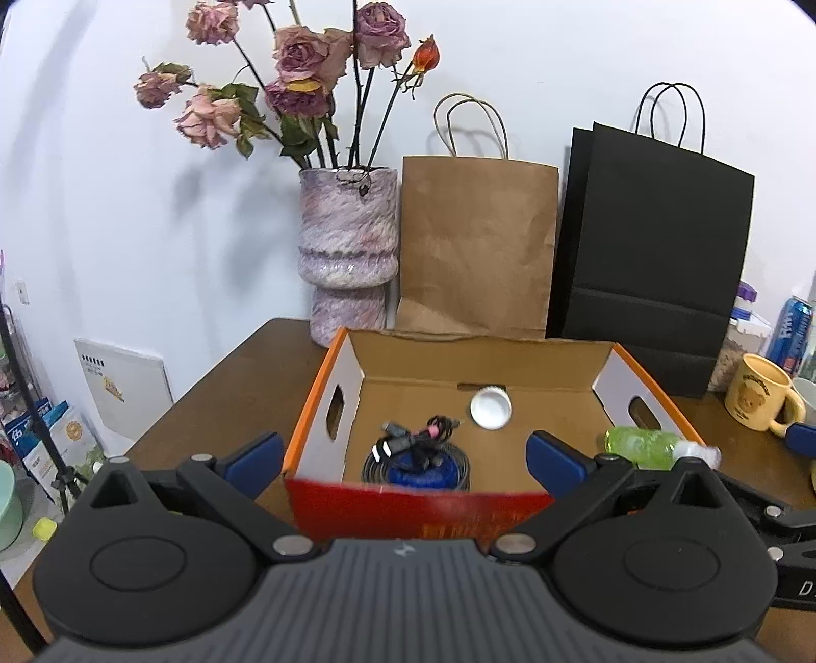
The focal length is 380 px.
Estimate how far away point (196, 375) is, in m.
0.75
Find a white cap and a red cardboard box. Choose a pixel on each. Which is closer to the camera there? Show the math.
White cap: pixel (491, 408), depth: about 37.5 cm
Red cardboard box: pixel (574, 390), depth: about 44.4 cm
Depths: 37.5 < 44.4
Closer to the camera: white cap
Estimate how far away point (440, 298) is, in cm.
51.0
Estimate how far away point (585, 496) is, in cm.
7.4
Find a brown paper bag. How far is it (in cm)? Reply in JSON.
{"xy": [477, 249], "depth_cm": 47.1}
